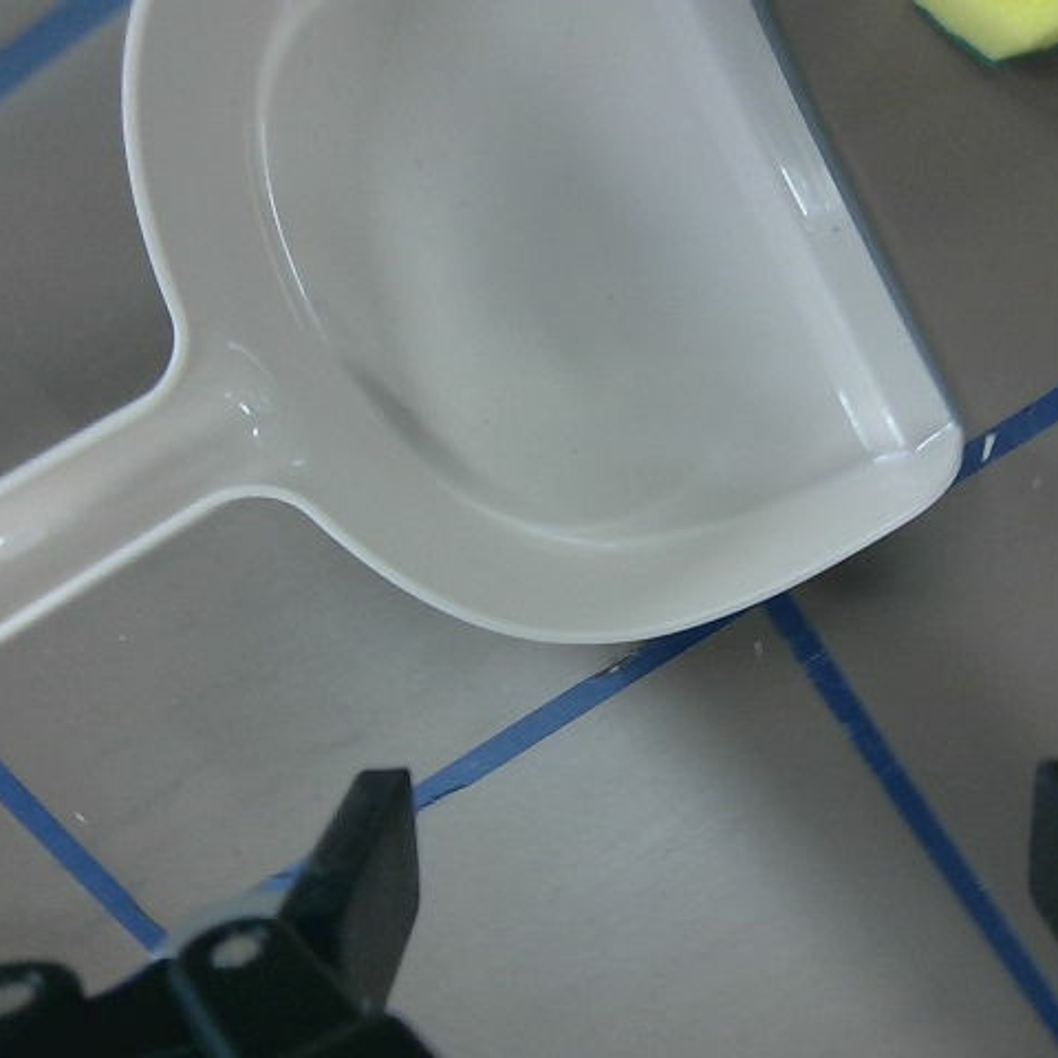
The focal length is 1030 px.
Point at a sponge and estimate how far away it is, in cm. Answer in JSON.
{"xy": [986, 34], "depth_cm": 27.8}
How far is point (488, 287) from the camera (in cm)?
29.7
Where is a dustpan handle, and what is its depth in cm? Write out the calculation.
Location: (40, 534)
Opposite edges: (34, 460), (104, 575)
Apparent span = sqrt((104 - 34)^2 + (575 - 460)^2) = 135 px
True span ≈ 3.0 cm
Depth = focal length * true span / apparent span = 1030 * 3.0 / 135 = 22.9 cm
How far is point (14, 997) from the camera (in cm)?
9.0
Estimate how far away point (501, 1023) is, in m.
0.368
